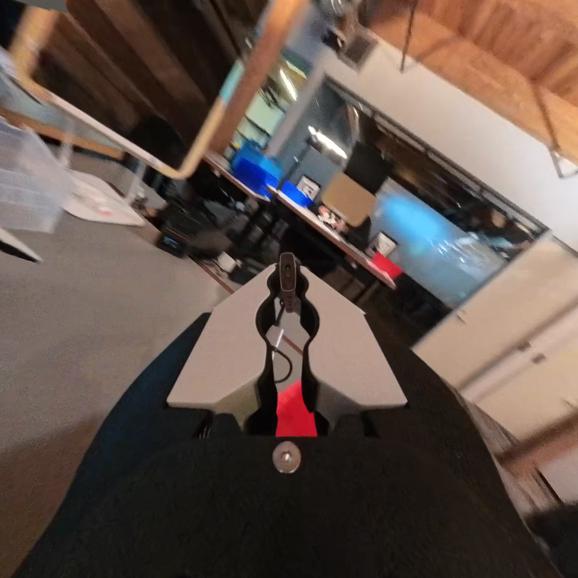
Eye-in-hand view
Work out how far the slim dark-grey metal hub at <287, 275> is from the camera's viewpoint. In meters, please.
0.13 meters.
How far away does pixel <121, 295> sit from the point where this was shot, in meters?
0.41 meters.
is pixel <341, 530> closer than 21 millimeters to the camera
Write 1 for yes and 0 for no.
0
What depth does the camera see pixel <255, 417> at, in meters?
0.33 meters.
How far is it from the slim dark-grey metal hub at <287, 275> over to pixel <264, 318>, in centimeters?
3 centimeters.
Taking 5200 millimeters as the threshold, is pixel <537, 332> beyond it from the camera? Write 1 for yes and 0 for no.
0
